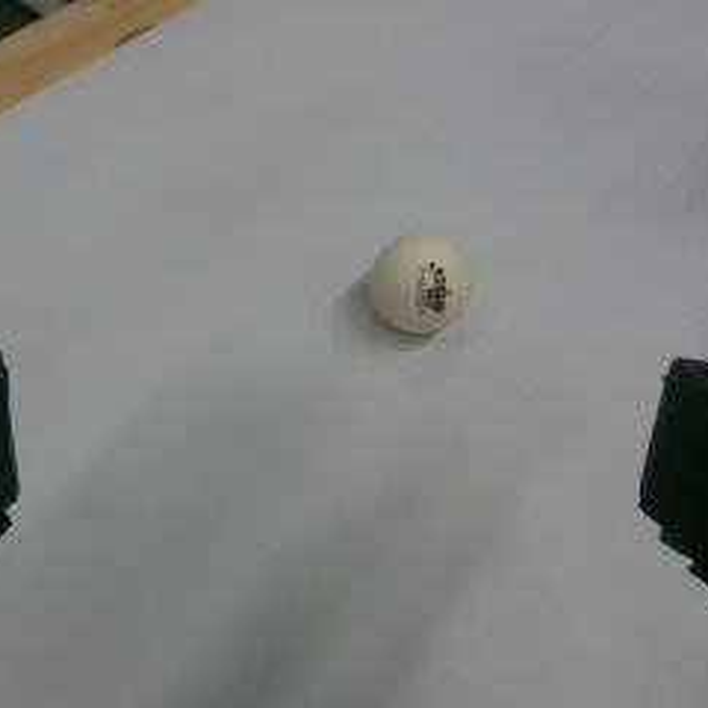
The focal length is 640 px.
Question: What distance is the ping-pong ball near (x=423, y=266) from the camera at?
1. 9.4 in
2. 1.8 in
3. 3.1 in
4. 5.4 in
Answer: 1

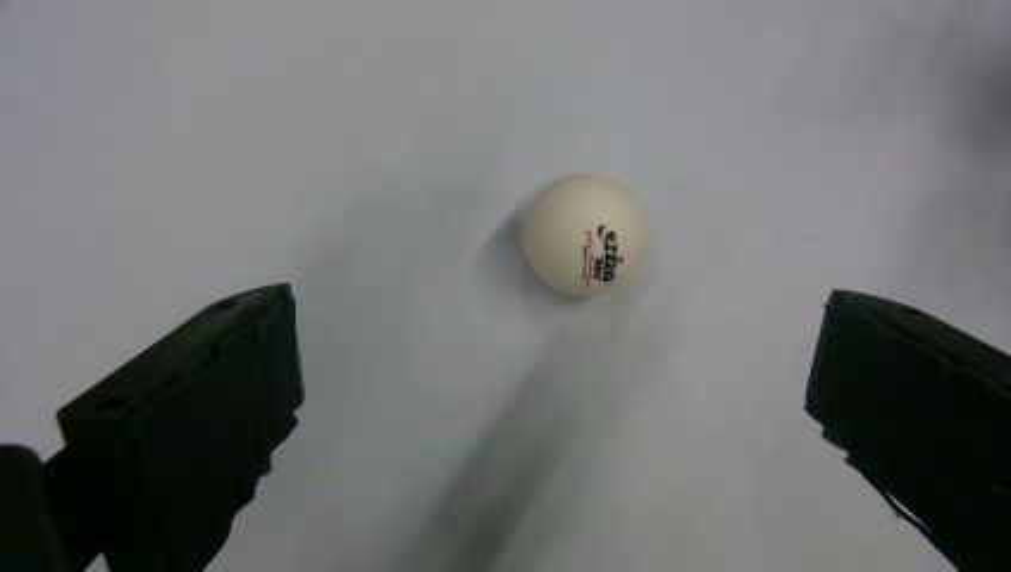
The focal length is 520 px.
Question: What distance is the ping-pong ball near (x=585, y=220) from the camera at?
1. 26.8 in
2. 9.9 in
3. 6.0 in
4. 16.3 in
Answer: 3

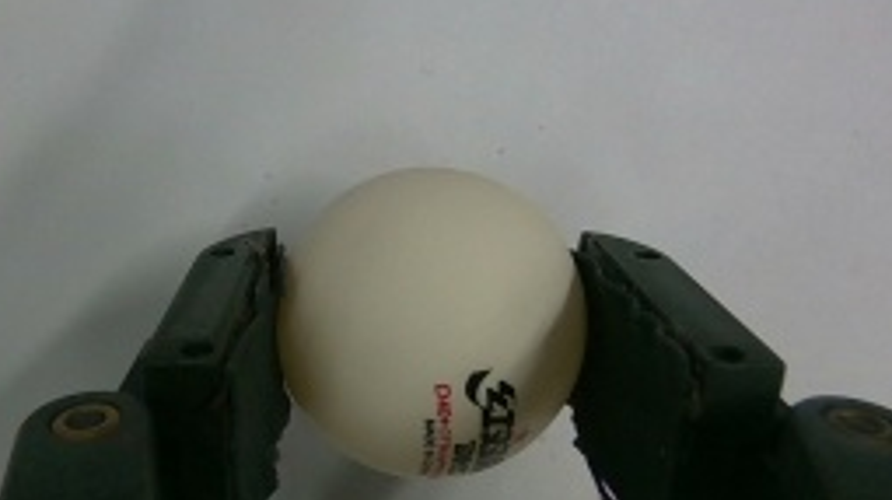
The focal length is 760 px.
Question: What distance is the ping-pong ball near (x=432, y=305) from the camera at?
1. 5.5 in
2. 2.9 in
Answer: 2

